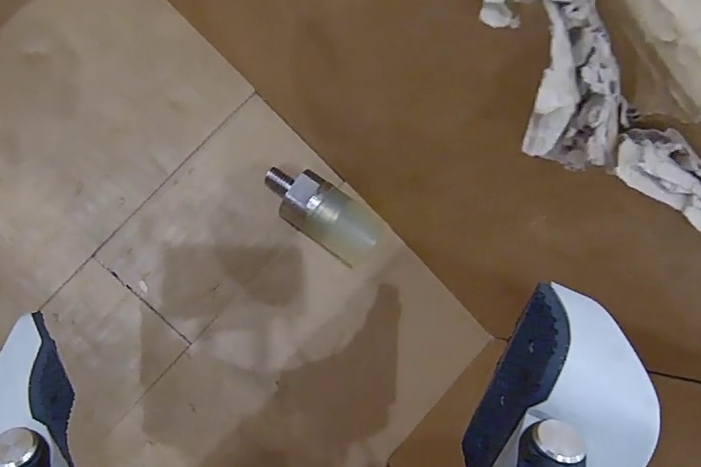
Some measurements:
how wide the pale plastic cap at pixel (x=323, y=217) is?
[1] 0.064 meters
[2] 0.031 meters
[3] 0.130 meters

2

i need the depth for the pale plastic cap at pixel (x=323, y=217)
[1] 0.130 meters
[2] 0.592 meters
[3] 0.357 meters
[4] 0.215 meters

4

